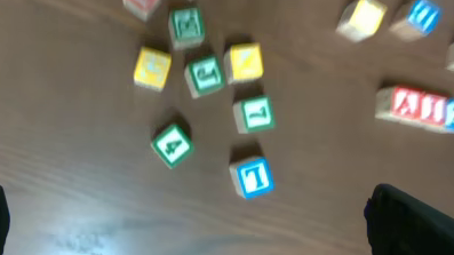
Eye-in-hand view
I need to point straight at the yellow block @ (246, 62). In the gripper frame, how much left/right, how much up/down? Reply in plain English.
Shift 61 mm right and 79 mm down.
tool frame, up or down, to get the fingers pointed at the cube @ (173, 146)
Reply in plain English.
The gripper should go down.
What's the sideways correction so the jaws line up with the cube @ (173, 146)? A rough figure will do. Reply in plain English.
Best guess: 10 mm left.
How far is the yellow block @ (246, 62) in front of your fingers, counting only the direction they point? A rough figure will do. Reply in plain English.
Roughly 266 mm ahead of the tips.
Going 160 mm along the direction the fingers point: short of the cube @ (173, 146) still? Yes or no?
yes
